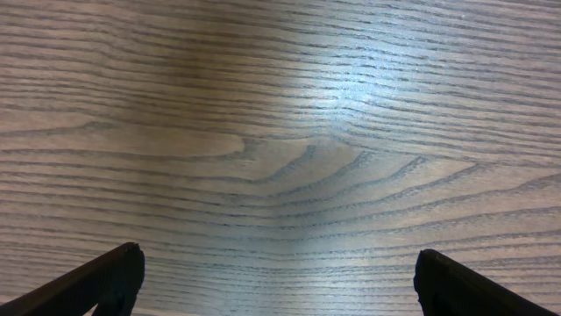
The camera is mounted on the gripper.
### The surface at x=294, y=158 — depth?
16.0 cm

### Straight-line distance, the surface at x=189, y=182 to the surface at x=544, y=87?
19.9 cm

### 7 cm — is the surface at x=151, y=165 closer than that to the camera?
No

